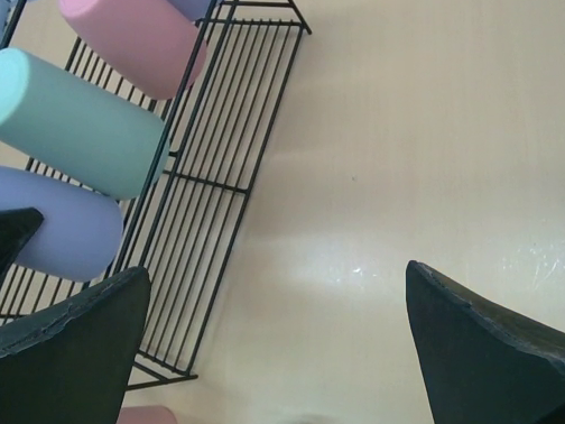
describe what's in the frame A dark wire rack holding pastel cups on a pale tabletop, with two black gripper fingers at the bottom of the view.
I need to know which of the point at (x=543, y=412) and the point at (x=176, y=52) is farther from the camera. the point at (x=176, y=52)
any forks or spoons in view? No, none visible.
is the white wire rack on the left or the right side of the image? It's on the left, but the wire rack is black, not white.
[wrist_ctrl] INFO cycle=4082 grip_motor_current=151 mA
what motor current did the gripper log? The log shows a grip motor current of 151 mA.
